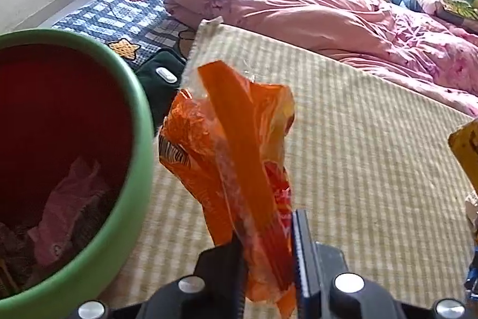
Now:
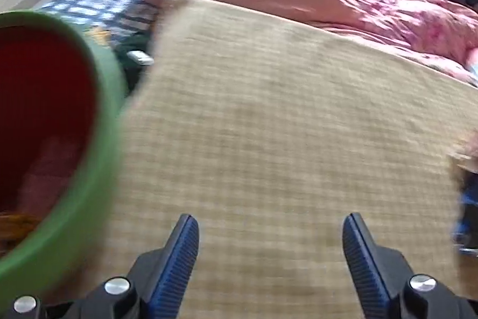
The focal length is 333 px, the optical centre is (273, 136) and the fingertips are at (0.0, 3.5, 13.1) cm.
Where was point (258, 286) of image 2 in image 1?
out of view
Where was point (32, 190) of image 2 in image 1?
[55, 208]
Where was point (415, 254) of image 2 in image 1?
[428, 299]
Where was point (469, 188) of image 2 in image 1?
out of view
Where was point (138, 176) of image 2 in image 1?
[158, 207]
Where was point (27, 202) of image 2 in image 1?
[50, 220]
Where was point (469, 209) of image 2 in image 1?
out of view
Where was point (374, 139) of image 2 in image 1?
[394, 183]
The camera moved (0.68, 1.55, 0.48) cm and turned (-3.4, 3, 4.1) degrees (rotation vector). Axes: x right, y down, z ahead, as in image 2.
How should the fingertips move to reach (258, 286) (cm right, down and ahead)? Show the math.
Same point in image 1: out of view, so can't triangulate
Depth ≈ 18.9 cm
Right of the camera ≈ -0.9 cm
Down from the camera ≈ 9.2 cm
From the fingertips = (right, down, depth) − fingertips = (-0.9, 9.2, 18.9) − (0.0, 3.5, 13.1) = (-0.9, 5.7, 5.8) cm
Between the fingers? no
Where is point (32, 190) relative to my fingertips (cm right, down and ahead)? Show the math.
Same point in image 1: (55, 208)
Lens distortion: too large to triangulate
Depth ≈ 24.2 cm
Right of the camera ≈ -22.0 cm
Down from the camera ≈ 4.9 cm
From the fingertips = (right, down, depth) − fingertips = (-22.0, 4.9, 24.2) − (0.0, 3.5, 13.1) = (-22.0, 1.4, 11.1) cm
Between the fingers? no
